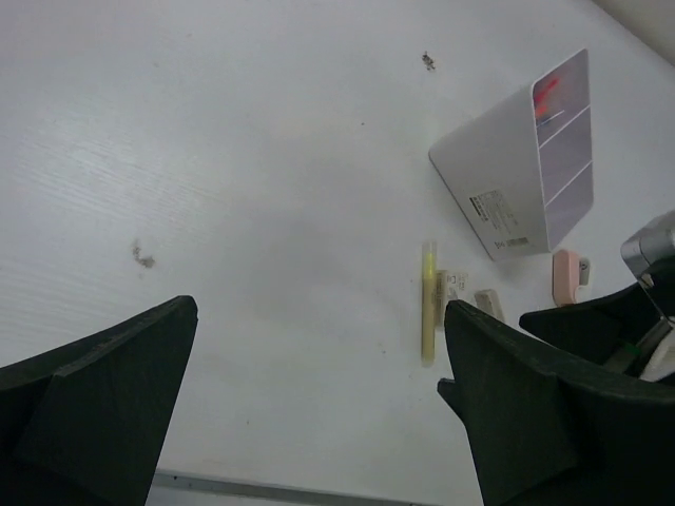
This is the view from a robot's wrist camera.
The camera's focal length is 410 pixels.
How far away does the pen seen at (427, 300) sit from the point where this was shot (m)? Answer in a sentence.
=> The camera is 0.396m from the pen seen at (427, 300).
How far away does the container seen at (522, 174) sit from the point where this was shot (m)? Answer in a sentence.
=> The camera is 0.353m from the container seen at (522, 174).
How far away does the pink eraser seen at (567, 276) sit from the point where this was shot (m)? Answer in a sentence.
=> The camera is 0.459m from the pink eraser seen at (567, 276).
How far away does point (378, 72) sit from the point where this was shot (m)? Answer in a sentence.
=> The camera is 0.417m from point (378, 72).
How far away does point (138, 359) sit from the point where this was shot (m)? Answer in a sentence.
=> The camera is 0.107m from point (138, 359).
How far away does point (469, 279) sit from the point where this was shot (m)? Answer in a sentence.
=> The camera is 0.425m from point (469, 279).
